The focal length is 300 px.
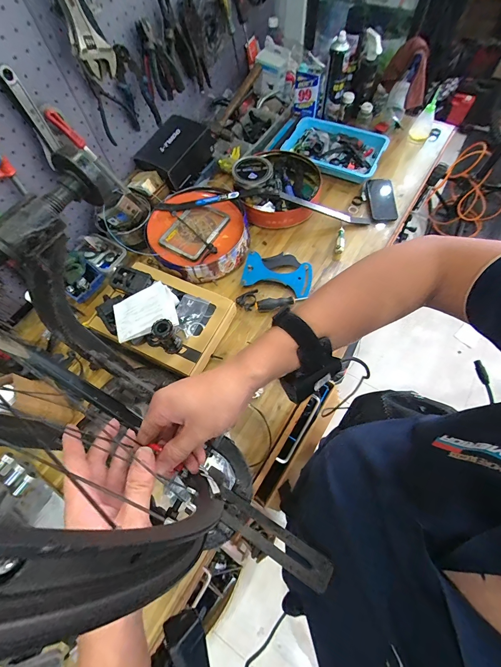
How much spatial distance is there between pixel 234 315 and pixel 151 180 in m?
0.49

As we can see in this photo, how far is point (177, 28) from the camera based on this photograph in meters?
0.77

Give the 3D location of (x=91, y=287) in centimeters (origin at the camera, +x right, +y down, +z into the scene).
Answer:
(-45.0, -13.1, 83.6)

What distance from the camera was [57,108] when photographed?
0.68 metres

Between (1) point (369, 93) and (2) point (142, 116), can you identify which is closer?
(2) point (142, 116)

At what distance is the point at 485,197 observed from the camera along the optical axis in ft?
6.51

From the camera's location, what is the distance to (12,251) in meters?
0.26

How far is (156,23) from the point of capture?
749 millimetres

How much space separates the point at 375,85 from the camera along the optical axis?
104.8cm

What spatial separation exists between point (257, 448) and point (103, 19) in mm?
1019

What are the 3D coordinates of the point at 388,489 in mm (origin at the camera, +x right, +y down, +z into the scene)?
(124, 140, 267)

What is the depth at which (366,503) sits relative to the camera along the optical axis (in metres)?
0.28

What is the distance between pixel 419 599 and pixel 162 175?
1030mm

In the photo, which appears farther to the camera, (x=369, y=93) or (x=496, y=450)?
(x=369, y=93)

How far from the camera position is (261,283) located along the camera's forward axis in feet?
2.76

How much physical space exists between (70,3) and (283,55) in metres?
0.79

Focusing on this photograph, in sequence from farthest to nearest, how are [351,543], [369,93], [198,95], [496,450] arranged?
[369,93]
[198,95]
[351,543]
[496,450]

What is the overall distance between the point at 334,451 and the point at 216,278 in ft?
1.97

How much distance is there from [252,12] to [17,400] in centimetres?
126.9

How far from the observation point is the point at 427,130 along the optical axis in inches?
43.38

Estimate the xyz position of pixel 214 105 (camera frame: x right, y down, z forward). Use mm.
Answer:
(-131, -819, 1062)

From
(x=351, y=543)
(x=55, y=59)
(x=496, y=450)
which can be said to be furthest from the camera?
(x=55, y=59)

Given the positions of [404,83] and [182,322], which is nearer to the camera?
[182,322]
